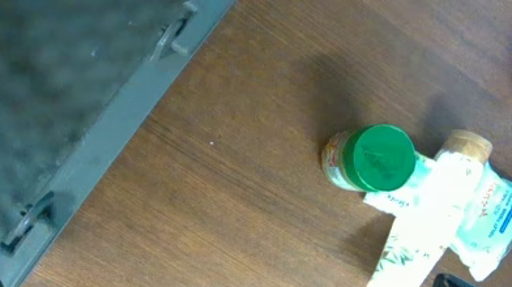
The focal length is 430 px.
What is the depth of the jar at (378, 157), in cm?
43.0
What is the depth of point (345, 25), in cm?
49.8
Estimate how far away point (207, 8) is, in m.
0.192
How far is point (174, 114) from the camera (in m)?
0.460
